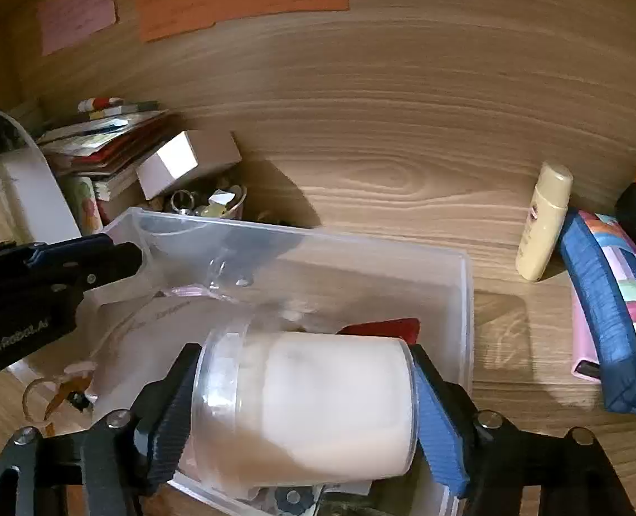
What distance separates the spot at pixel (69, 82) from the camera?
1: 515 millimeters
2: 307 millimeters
2
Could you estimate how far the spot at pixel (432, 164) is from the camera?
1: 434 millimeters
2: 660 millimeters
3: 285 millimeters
3
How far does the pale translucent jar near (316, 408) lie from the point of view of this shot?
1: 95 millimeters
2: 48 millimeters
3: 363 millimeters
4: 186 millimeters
1
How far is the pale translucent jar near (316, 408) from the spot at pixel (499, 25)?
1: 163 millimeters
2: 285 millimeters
2
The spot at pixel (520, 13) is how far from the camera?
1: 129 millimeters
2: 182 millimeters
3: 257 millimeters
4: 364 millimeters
2
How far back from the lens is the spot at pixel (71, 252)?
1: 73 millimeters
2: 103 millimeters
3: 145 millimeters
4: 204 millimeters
3
